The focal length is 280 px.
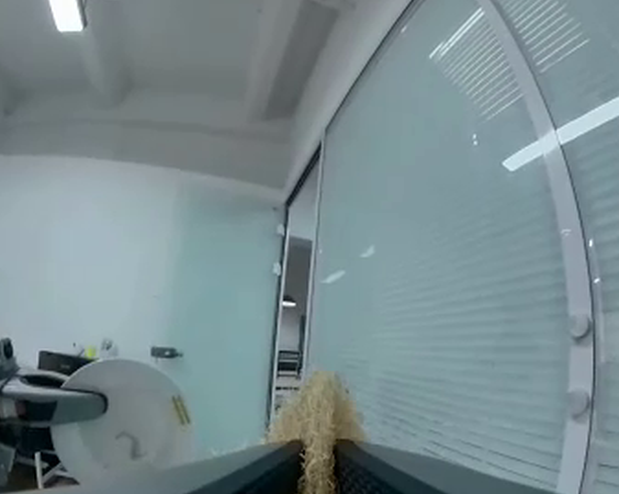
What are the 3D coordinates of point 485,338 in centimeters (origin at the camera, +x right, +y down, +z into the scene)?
(30.9, 15.0, 41.1)

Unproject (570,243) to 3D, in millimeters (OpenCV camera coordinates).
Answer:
(357, -22, 297)

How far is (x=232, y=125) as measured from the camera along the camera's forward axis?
266.3 centimetres

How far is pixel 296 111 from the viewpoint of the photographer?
2.77m

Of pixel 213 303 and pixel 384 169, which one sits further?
pixel 213 303

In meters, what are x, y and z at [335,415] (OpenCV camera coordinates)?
(0.009, 0.063, 0.090)

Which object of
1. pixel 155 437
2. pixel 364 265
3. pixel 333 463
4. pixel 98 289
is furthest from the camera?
pixel 98 289

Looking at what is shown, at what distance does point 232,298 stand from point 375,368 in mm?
1598

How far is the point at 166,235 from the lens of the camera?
6.841 ft

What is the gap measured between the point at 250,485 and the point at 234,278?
2.17m

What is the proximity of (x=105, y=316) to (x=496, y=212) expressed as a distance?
2.31m

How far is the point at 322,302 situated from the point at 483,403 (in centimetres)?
84.5

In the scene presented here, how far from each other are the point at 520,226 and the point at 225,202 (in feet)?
7.32

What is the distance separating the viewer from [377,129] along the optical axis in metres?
1.01

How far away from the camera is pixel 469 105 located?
571 millimetres

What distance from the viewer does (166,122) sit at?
2453mm

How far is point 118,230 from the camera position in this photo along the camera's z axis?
77.98 inches

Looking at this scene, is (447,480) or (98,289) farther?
(98,289)

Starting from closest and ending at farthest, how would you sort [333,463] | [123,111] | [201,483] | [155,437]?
[201,483]
[333,463]
[155,437]
[123,111]

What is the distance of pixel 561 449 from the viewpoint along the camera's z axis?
0.22m

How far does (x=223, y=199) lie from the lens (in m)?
2.34

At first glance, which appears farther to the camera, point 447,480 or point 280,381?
point 280,381

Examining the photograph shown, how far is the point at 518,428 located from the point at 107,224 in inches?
101.65
